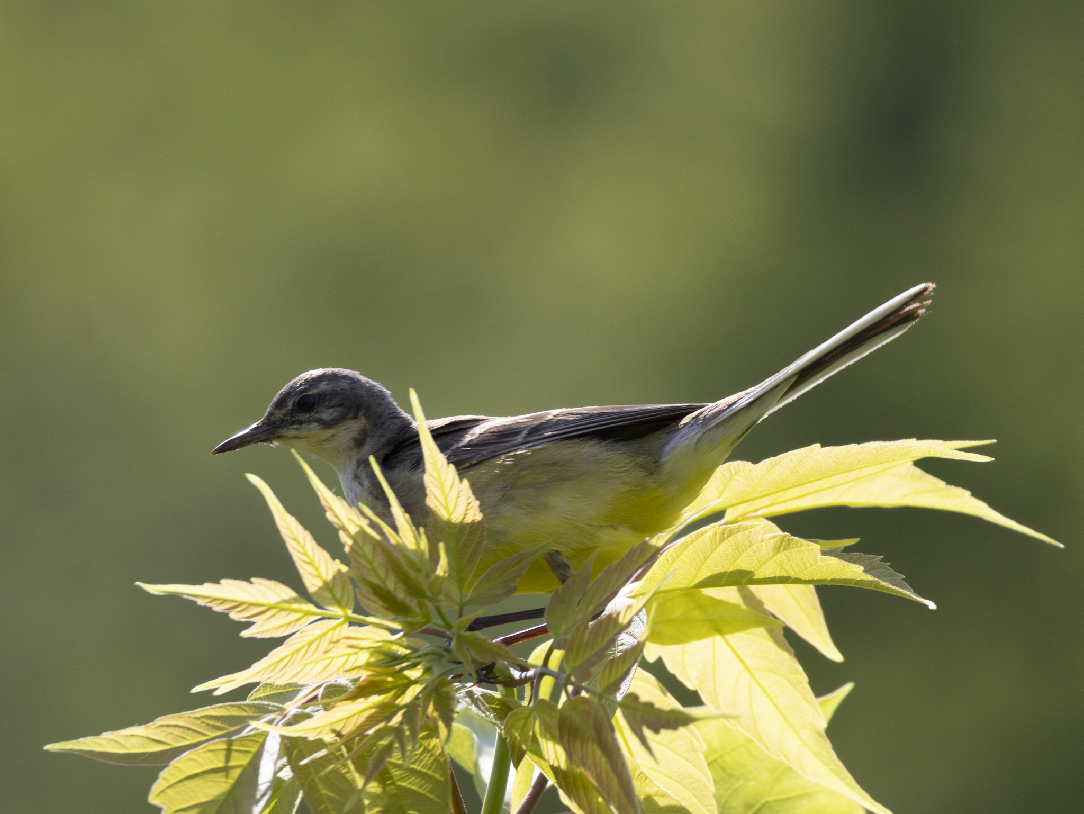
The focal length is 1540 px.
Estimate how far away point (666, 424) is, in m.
0.348
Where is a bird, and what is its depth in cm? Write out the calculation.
Position in the image: (553, 451)
Endpoints: (217, 451), (921, 315)
Apparent size = √((921 − 217)² + (451 − 315)²) = 717 px
True size ≈ 16.0 cm
Depth = focal length × true size / apparent size = 1540 × 16.0 / 717 = 34.4 cm
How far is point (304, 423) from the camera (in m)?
0.412
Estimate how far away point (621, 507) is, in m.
0.332
